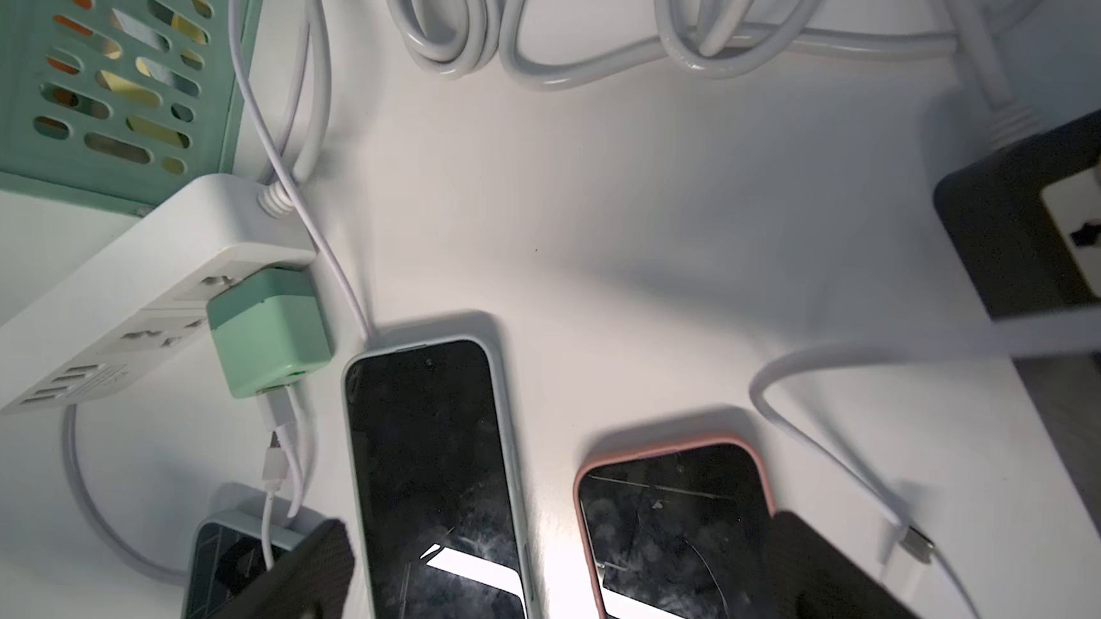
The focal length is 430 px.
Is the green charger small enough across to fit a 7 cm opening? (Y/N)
Y

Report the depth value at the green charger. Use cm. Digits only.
18.5

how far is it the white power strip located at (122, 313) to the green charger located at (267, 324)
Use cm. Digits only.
5.9

